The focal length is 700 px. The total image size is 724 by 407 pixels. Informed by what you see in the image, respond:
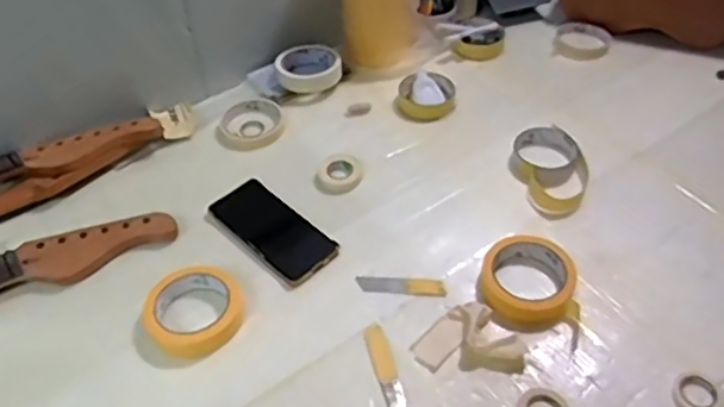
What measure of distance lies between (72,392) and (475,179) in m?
0.521

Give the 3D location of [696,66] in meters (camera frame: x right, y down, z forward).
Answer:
(0.480, -0.198, 1.001)

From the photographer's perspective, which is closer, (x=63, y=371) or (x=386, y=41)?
(x=63, y=371)

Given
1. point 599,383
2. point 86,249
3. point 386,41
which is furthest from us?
point 386,41

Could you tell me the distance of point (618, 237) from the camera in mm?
792

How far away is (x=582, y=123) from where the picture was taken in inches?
37.24

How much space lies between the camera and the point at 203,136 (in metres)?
0.955

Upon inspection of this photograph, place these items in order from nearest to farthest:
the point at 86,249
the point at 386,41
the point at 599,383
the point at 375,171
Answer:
the point at 599,383 → the point at 86,249 → the point at 375,171 → the point at 386,41

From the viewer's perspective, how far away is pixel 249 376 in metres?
0.703

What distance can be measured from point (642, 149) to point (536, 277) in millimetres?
265

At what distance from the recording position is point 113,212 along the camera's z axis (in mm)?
858

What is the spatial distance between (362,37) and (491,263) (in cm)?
43.4

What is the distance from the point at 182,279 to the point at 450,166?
36.8 cm

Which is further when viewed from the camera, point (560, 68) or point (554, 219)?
point (560, 68)

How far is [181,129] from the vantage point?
3.149 feet

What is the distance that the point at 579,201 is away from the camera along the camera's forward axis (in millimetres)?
828

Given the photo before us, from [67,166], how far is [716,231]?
30.92 inches

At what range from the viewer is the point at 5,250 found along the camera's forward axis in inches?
31.23

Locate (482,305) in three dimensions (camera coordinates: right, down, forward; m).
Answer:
(0.127, 0.107, 0.729)

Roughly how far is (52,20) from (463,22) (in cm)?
59.3

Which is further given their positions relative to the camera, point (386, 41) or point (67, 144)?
point (386, 41)

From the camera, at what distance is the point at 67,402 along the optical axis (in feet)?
2.224

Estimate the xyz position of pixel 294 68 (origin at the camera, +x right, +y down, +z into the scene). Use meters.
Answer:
(-0.101, -0.202, 1.040)
